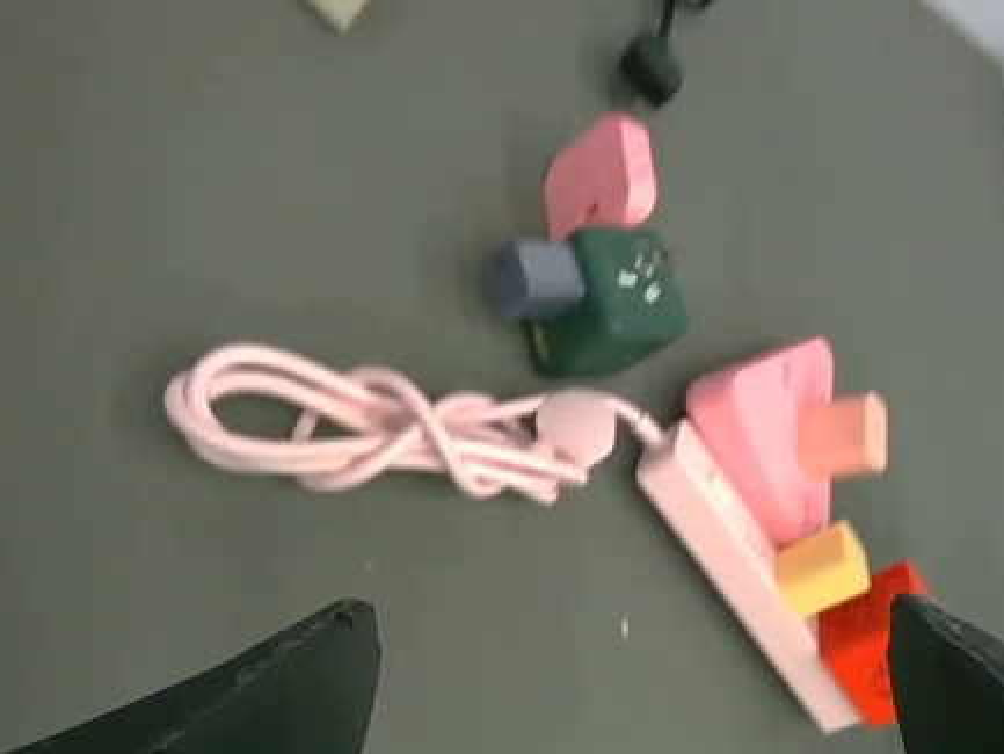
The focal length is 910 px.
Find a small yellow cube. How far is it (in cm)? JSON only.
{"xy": [821, 569], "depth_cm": 47.4}
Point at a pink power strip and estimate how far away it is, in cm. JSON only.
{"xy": [682, 479], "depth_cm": 45.5}
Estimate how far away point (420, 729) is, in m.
0.379
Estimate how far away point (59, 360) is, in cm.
31.2
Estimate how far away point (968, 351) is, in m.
0.760
